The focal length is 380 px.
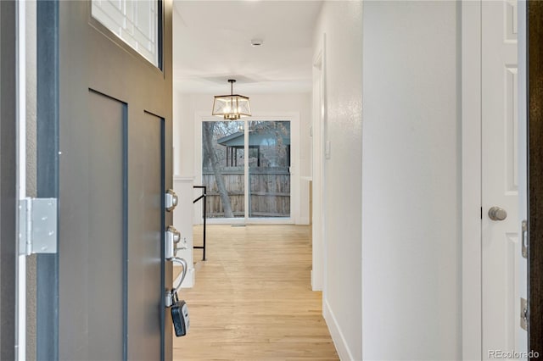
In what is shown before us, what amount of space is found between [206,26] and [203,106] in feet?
12.5

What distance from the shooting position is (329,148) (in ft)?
8.73

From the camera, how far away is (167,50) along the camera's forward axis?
1222 millimetres

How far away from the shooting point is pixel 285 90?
23.1ft

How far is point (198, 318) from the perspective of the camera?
284cm

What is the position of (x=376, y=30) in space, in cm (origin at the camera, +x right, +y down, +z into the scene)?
(47, -67, 169)

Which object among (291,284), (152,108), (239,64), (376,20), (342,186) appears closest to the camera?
(152,108)

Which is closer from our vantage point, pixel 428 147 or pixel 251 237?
pixel 428 147

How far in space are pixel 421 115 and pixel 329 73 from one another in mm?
1098

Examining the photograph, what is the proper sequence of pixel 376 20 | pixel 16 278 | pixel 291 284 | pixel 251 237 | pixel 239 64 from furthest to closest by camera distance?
pixel 251 237
pixel 239 64
pixel 291 284
pixel 376 20
pixel 16 278

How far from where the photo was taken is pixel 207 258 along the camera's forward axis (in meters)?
4.69

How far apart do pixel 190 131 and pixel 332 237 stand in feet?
18.0

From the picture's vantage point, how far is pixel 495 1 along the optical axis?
1.70m

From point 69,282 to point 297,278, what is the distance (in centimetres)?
337

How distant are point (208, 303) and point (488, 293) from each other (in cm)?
216

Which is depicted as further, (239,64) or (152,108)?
(239,64)

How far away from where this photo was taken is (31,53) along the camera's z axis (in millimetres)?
611

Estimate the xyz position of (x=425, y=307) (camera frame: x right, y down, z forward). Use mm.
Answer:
(704, 580, 1719)

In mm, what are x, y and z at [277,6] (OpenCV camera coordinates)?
(47, -1493, 3221)

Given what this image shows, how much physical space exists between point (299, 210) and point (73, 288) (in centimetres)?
697

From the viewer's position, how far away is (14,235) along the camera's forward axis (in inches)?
22.8

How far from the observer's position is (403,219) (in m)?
1.71

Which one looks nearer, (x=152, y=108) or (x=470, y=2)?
(x=152, y=108)
